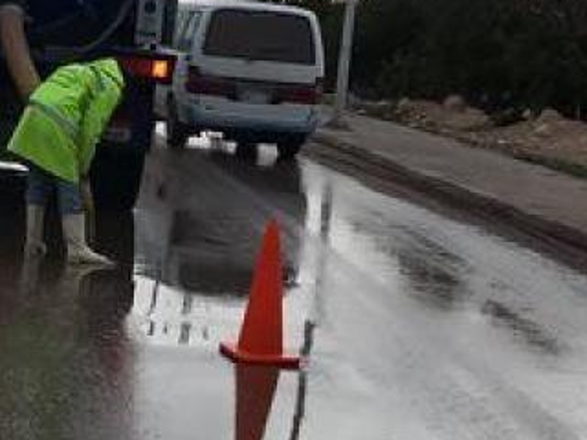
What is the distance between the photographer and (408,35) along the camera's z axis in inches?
1424

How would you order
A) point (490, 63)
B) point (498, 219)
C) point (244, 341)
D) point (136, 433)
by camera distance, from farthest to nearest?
1. point (490, 63)
2. point (498, 219)
3. point (244, 341)
4. point (136, 433)

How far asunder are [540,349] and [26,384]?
341cm

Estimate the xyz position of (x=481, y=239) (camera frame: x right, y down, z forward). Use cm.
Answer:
(164, 16, 1394)

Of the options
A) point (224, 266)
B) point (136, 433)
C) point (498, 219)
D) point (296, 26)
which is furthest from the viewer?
point (296, 26)

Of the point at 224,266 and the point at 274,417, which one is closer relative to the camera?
the point at 274,417

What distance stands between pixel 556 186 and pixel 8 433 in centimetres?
1336

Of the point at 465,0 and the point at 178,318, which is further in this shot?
the point at 465,0

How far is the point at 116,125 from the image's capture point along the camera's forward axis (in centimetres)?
1216

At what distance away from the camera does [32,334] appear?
781cm

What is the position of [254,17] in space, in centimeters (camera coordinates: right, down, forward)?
(-49, -254, 1936)

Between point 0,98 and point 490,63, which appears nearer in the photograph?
point 0,98

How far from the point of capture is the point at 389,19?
36.5 m

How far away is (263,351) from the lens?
7.66 m

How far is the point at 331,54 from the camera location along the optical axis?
124 ft

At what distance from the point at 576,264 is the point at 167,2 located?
402 cm

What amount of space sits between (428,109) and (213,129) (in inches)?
564

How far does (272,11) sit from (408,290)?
948cm

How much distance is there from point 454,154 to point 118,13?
10.6m

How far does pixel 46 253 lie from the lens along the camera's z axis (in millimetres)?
10373

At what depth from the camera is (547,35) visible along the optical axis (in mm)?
29709

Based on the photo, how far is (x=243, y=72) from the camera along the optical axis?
19018mm

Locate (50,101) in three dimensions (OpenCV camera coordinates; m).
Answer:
(-1.53, -0.75, 9.67)
